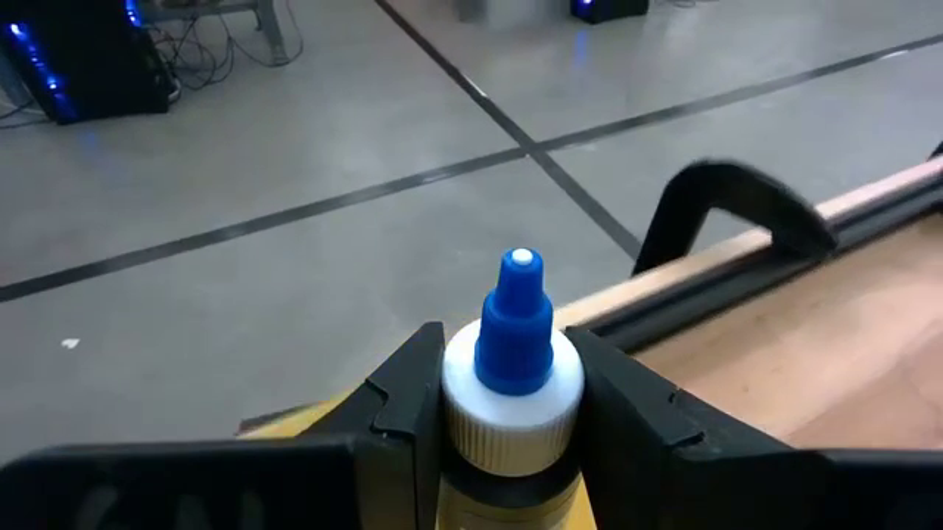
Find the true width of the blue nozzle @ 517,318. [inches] 0.5
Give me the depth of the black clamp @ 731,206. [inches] 11.2
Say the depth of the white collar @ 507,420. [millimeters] 80
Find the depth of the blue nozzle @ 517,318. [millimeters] 79
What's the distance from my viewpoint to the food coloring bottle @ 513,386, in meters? 0.083
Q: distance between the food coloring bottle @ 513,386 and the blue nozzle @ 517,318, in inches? 0.5
